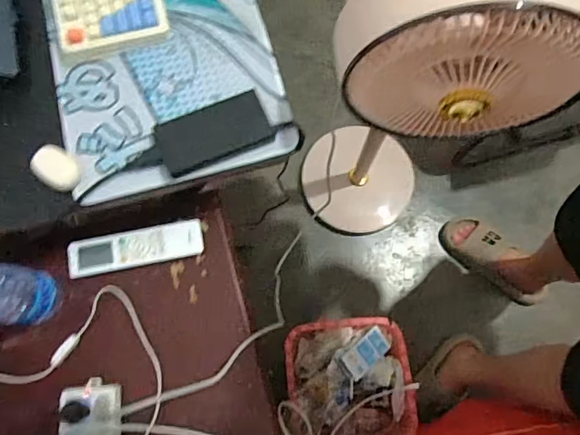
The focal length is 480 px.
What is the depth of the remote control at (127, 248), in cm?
71.1
